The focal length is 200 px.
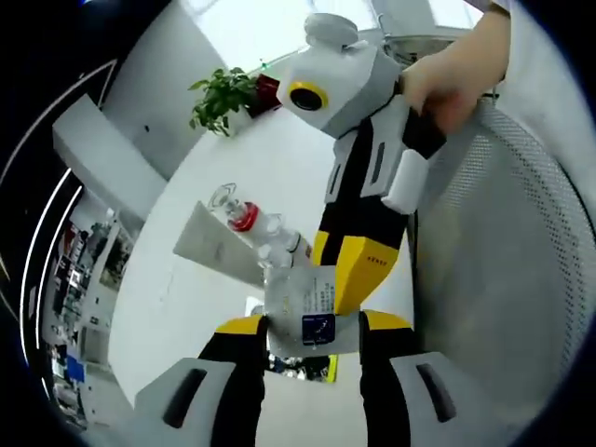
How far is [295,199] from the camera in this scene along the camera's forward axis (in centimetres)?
40.6

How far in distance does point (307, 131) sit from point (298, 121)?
11.7 cm

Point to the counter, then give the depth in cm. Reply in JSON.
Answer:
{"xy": [279, 177], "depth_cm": 47.9}

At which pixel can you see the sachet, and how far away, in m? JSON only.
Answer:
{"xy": [313, 310], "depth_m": 0.118}

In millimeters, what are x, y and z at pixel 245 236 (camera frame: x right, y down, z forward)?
(-69, 16, 234)

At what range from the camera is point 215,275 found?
387mm

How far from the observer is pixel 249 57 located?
5.230 feet

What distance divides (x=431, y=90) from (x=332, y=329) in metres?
0.17

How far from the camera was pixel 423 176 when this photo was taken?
0.291 feet

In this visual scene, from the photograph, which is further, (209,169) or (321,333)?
(209,169)

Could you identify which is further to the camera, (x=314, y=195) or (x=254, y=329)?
(x=314, y=195)

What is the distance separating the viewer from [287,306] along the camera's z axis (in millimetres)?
120

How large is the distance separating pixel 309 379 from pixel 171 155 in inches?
141.54

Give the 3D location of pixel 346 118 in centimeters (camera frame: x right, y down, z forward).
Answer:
(3.1, -7.4, 12.3)

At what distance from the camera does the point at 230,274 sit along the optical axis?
0.707 feet

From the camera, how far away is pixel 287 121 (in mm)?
680

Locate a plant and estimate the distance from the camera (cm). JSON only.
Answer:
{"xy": [222, 93], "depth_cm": 68.4}

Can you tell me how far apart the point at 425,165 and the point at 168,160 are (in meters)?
3.74

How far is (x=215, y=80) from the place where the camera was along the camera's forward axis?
70.6cm
